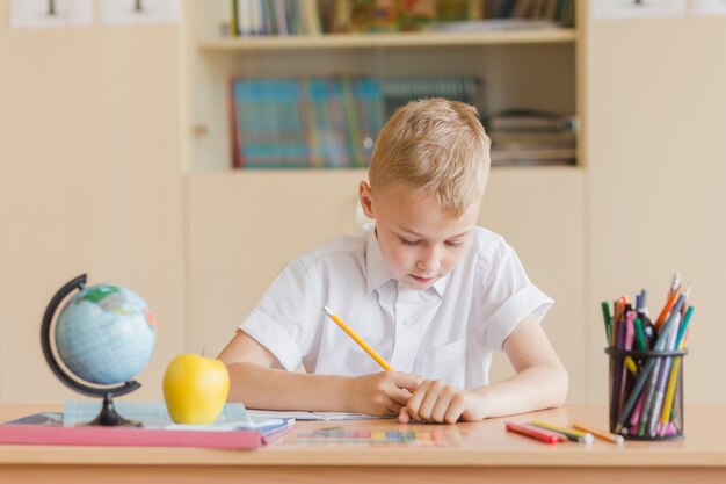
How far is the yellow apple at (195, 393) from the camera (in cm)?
202.3
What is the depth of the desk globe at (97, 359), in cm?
198.8
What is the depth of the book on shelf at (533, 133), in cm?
407.4
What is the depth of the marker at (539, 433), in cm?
202.4
